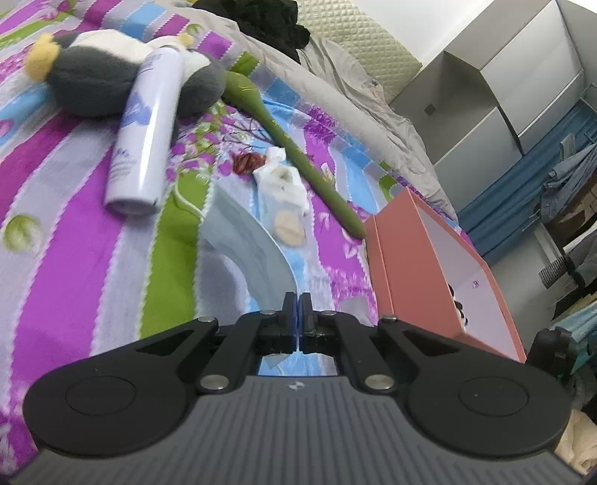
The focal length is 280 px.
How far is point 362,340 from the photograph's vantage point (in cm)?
8.1

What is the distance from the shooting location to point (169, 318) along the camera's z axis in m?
0.20

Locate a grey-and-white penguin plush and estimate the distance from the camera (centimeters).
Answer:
(93, 78), 20.4 centimeters

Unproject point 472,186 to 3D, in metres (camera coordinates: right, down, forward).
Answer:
(1.546, -0.432, 2.108)

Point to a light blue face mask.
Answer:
[254, 243]

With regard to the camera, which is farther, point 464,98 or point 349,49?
point 464,98

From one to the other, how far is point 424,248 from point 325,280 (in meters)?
0.15

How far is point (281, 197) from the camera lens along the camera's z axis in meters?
0.38

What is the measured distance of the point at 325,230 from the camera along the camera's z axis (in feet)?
1.47

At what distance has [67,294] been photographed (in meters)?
0.15

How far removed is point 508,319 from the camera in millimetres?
455

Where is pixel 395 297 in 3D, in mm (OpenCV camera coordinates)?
(137, 88, 373)

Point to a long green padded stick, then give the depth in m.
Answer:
[296,152], 0.498 m

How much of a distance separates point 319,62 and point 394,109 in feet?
4.28

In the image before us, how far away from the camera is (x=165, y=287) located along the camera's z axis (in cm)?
22.0

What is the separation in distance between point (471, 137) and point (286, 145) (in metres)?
1.88

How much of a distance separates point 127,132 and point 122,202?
7.1 cm

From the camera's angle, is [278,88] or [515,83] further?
[515,83]

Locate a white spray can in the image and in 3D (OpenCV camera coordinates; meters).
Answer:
[146,131], at (-0.148, -0.101, 0.229)

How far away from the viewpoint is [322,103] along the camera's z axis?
656 mm

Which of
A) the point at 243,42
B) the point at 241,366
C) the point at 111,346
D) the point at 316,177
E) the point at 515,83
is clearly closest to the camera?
the point at 241,366
